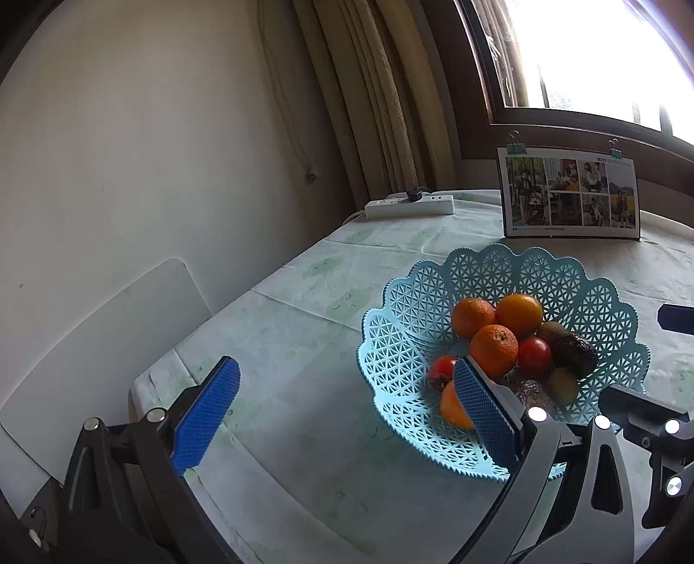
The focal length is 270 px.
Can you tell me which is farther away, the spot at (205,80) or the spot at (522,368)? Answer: spot at (205,80)
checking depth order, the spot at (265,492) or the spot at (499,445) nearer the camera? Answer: spot at (499,445)
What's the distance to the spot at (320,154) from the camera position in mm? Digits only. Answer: 811
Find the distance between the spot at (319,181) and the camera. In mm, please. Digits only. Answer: 833
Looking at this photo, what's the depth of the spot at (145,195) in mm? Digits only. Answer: 467
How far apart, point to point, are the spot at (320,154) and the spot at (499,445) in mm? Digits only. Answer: 898
